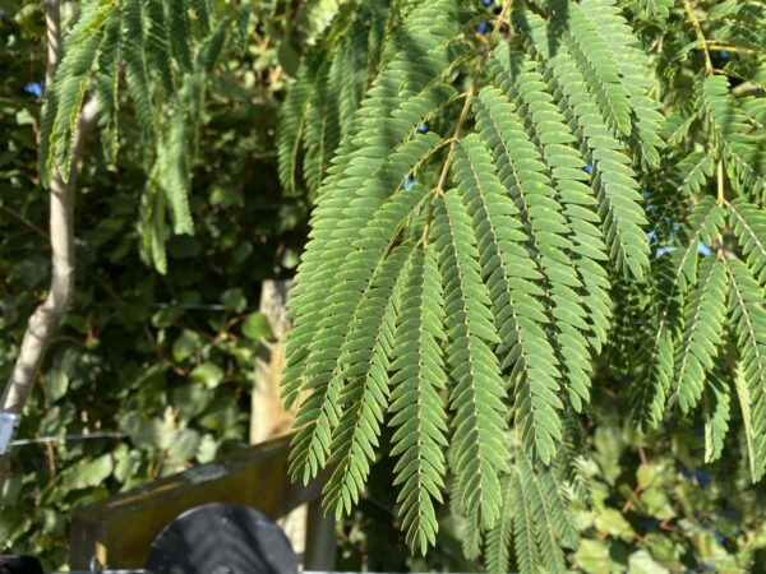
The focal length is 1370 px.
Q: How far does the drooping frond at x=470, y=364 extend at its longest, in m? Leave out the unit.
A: 0.125
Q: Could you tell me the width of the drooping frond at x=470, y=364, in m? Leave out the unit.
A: 0.018
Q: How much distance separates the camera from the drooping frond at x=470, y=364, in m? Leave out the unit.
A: 0.505
